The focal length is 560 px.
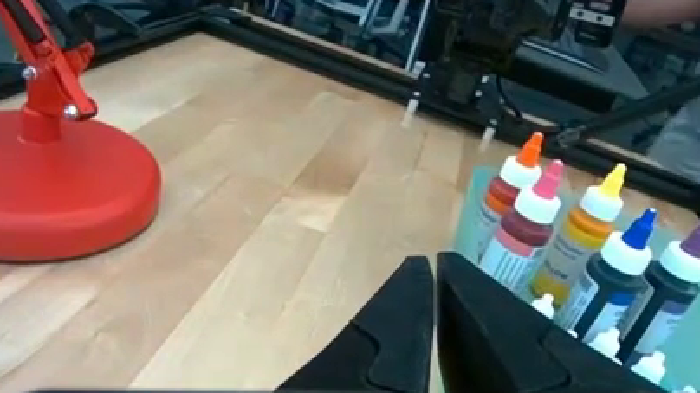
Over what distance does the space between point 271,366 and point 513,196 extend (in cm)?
20.3

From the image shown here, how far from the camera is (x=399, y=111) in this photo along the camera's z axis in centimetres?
71.7

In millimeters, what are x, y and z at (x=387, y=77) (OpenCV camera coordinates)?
(53, -169, 790)

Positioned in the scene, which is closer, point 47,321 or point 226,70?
point 47,321

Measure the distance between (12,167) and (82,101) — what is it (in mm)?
56

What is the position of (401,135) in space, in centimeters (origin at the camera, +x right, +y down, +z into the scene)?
(6.0, -7.0, 64.5)

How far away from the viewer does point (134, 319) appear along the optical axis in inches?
12.02

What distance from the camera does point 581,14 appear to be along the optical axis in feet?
1.774

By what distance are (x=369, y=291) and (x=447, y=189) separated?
8.28 inches

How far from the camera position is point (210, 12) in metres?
0.801

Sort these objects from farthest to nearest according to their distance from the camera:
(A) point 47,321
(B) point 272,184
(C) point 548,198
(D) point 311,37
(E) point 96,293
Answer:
(D) point 311,37 > (B) point 272,184 > (C) point 548,198 > (E) point 96,293 > (A) point 47,321

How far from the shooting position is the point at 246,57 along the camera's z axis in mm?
730

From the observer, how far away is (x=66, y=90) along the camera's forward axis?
1.161 ft

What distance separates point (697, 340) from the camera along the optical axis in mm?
381

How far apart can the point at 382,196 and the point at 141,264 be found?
0.227 meters

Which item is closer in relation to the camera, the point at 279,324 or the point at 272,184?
the point at 279,324

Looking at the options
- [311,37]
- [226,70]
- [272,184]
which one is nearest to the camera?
[272,184]

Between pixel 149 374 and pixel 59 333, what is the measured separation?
2.00 inches

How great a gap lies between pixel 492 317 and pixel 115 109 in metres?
0.498

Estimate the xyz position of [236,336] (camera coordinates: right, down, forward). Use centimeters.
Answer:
(-6.2, 7.7, 31.5)

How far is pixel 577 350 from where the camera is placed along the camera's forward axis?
66 mm

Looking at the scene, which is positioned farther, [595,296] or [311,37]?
[311,37]

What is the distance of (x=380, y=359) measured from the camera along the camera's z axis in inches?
2.53
